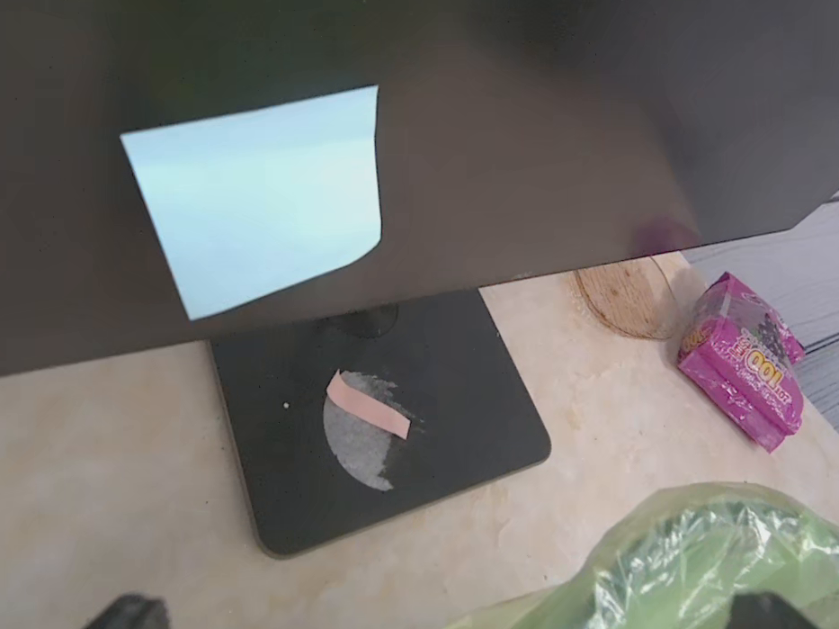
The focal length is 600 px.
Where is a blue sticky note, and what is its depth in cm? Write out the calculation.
Pixel: (256, 184)
Edge pixels: (154, 227), (377, 184)
Span in pixels = sqrt((377 - 154)^2 + (227 - 184)^2) = 227 px
True span: about 7.6 cm
Depth = focal length * true span / span in pixels = 600 * 7.6 / 227 = 20.1 cm
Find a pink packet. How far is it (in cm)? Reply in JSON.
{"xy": [742, 353], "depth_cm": 63.5}
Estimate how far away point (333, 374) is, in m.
0.434
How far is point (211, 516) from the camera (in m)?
0.370
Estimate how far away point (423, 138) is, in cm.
21.2
